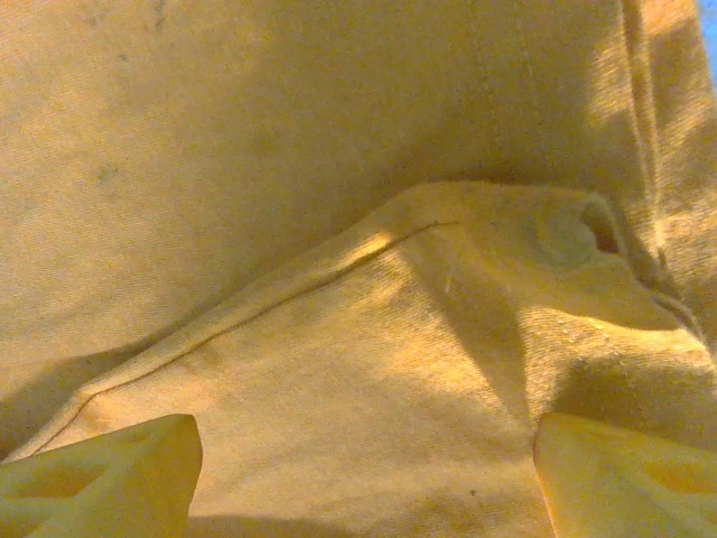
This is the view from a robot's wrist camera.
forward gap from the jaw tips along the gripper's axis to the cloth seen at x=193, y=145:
34 mm
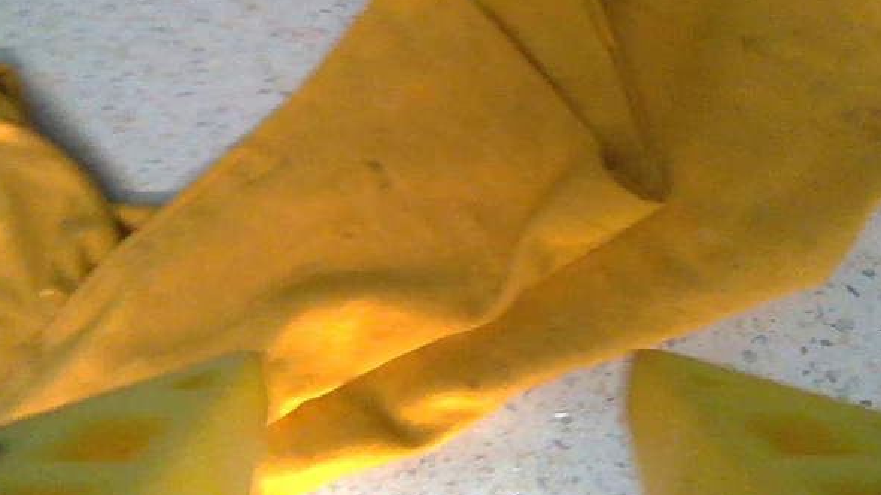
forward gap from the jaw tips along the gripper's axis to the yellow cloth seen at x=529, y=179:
79 mm
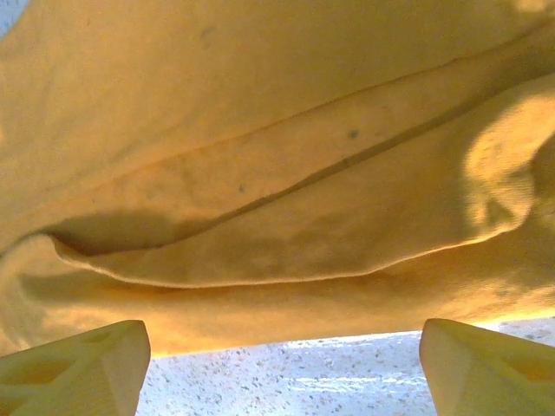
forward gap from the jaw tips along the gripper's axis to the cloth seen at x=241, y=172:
79 mm
